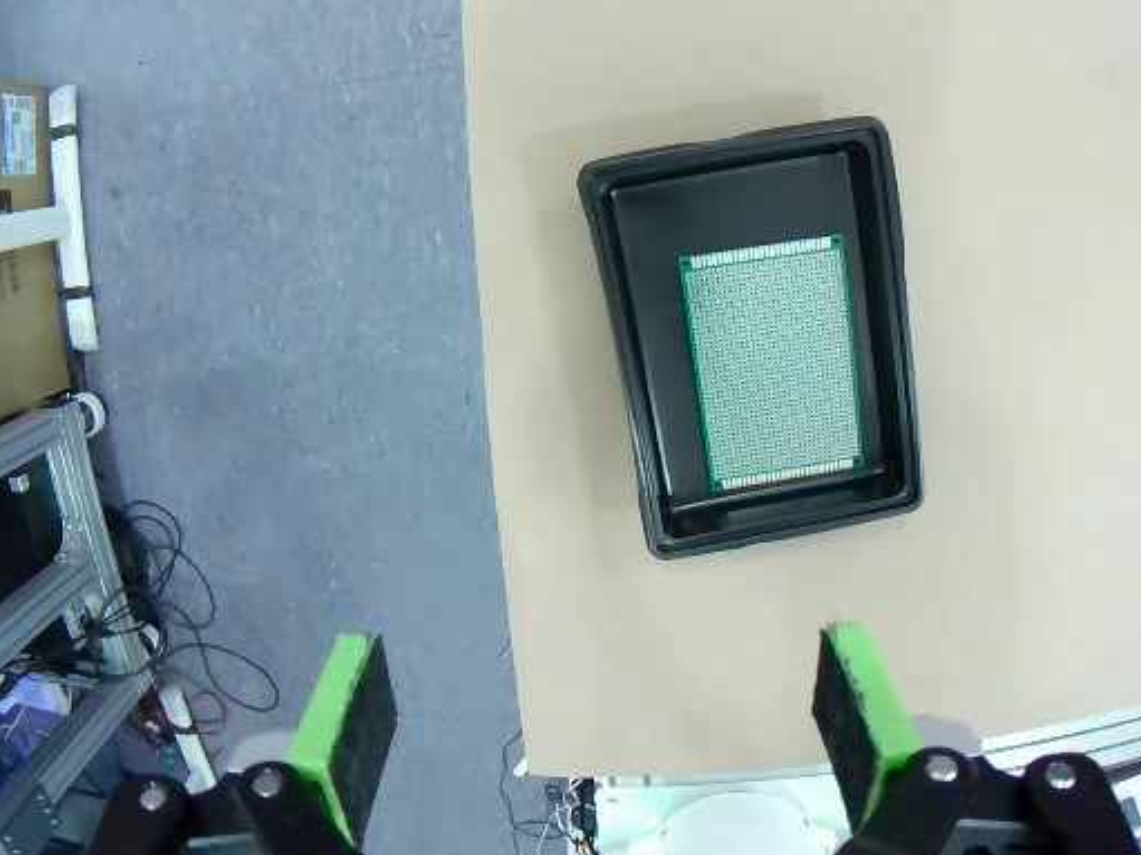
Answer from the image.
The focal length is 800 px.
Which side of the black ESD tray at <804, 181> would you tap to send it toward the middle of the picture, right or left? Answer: right
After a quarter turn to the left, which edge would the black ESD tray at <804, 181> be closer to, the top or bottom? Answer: top
